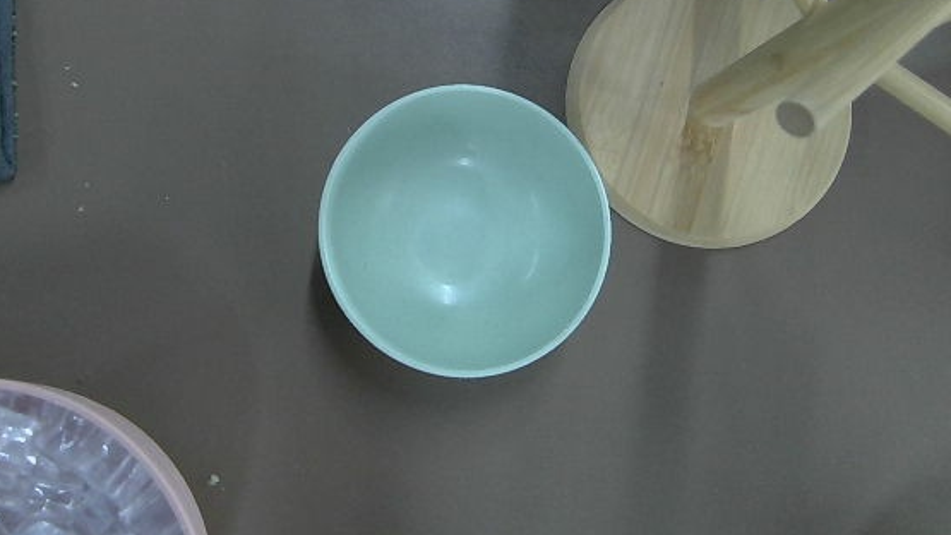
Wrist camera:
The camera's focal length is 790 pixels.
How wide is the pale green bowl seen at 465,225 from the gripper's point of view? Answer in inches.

5.3 inches.

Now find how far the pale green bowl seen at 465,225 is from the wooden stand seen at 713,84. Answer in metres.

0.141 metres.

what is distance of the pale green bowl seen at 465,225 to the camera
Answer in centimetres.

41.3 centimetres.

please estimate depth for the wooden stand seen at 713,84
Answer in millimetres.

388 millimetres.

